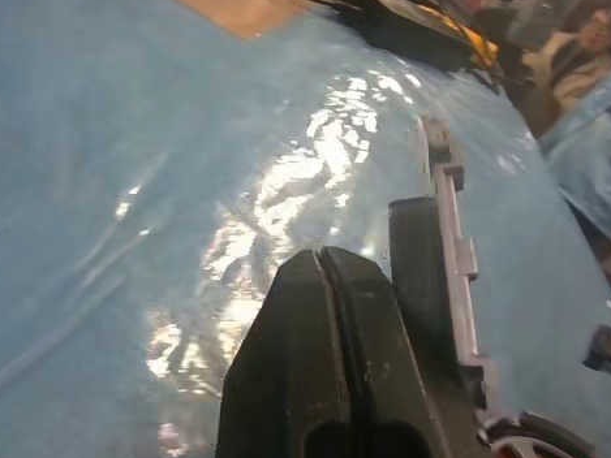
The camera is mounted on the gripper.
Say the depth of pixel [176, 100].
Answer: That's 284 millimeters.
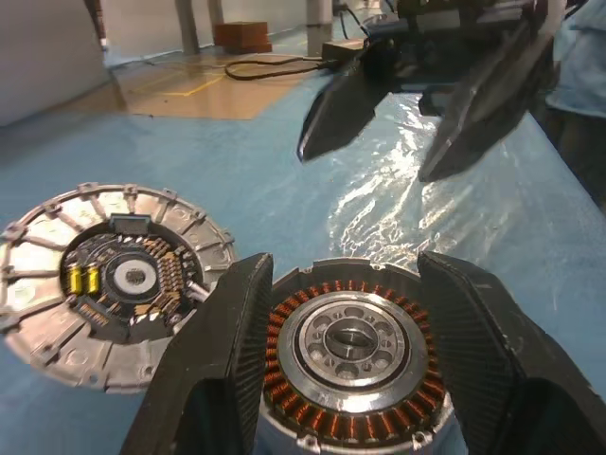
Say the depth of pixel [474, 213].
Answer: That's 291 millimeters.
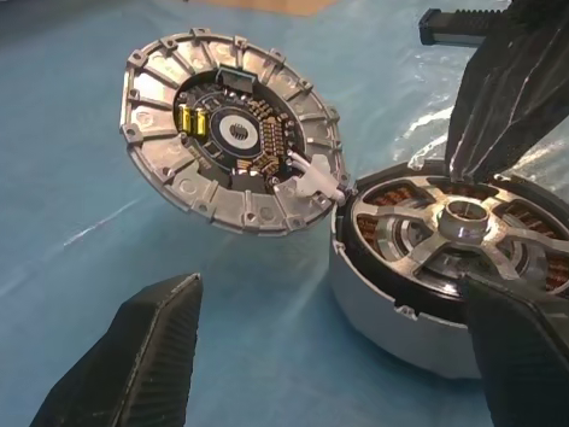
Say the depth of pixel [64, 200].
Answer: That's 253 millimeters.
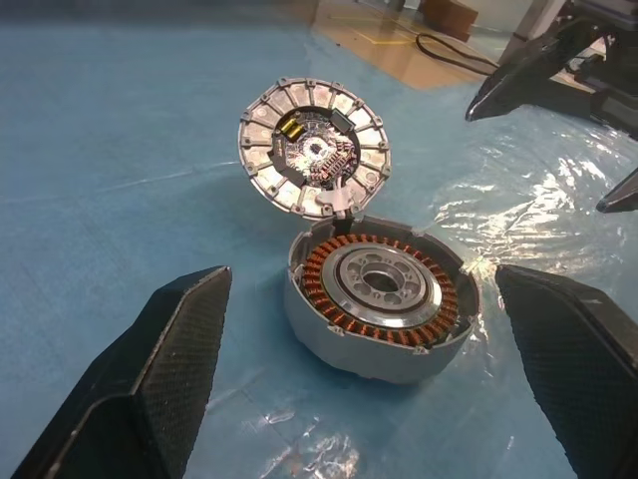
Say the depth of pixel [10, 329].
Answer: That's 164 millimeters.
